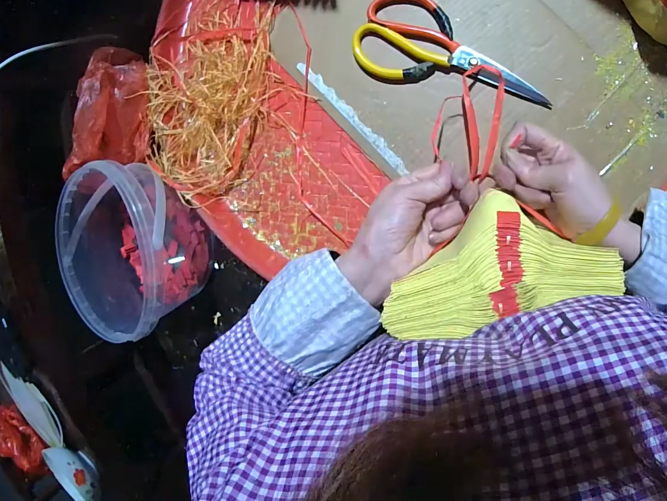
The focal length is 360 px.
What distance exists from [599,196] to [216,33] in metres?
0.487

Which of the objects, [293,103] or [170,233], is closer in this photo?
[293,103]

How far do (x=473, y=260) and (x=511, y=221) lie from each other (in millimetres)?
39

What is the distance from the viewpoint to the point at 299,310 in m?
0.314

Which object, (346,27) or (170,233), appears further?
(170,233)

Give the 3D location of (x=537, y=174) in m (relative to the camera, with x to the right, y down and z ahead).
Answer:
(0.160, -0.060, 0.252)

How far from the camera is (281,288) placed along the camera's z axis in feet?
1.090

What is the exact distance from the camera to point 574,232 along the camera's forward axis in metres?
0.245

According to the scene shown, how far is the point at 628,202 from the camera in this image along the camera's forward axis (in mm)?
291

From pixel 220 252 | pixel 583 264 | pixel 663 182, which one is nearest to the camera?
pixel 583 264

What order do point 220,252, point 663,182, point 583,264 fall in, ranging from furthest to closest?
point 220,252 > point 663,182 > point 583,264

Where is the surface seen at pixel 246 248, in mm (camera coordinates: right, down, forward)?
(-112, -2, 458)

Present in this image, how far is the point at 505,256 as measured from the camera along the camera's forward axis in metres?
0.236

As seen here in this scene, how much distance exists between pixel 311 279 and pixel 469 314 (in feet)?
0.447

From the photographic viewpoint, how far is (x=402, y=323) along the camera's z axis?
27.0 cm

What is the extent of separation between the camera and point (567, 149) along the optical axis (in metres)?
0.242

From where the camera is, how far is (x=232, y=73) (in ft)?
1.318

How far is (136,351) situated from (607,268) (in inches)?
25.85

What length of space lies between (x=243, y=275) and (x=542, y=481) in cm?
42.6

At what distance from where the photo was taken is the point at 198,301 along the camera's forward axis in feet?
1.689

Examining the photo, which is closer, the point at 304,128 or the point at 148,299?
the point at 148,299

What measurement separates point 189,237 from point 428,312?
35.8cm

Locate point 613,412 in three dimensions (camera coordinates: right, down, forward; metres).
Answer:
(0.125, 0.079, 0.119)
